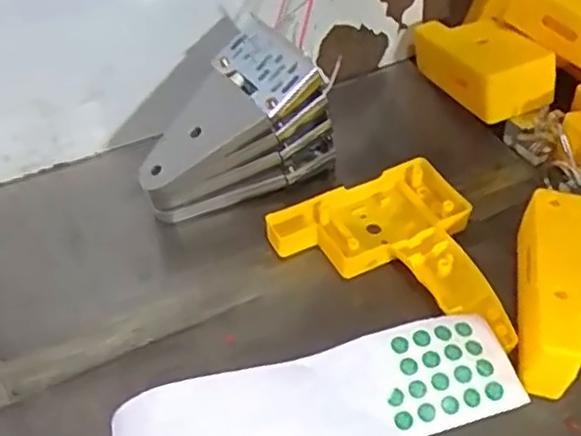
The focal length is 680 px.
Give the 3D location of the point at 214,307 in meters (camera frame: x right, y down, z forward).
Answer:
(-0.048, 0.056, 0.423)

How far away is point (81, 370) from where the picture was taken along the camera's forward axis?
39.3cm

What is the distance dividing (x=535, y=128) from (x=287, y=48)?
0.195 m

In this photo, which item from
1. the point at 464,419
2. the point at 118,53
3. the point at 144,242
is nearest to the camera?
the point at 464,419

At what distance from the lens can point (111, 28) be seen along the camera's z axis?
0.591 meters

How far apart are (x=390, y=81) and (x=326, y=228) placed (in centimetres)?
20.8

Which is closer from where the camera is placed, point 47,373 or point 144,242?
point 47,373

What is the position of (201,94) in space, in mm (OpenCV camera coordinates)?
(-59, -82, 450)

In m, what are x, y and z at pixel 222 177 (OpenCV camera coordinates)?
(-0.047, -0.028, 0.463)

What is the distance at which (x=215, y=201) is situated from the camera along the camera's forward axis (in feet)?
1.569

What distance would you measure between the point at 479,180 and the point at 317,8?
0.588 ft

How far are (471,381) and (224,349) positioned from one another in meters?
0.141

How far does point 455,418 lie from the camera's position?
0.357m

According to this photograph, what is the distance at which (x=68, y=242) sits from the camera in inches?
18.91

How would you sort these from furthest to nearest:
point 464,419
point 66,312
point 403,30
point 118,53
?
point 118,53 > point 403,30 > point 66,312 > point 464,419

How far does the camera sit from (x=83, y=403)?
0.373m

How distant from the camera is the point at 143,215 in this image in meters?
0.485

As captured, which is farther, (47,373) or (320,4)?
(320,4)

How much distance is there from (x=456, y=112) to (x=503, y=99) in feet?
0.180

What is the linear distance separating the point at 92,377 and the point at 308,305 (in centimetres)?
13.4

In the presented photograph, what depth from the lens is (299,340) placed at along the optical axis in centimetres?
39.3

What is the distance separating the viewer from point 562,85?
53.6 centimetres

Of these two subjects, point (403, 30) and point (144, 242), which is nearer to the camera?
point (144, 242)
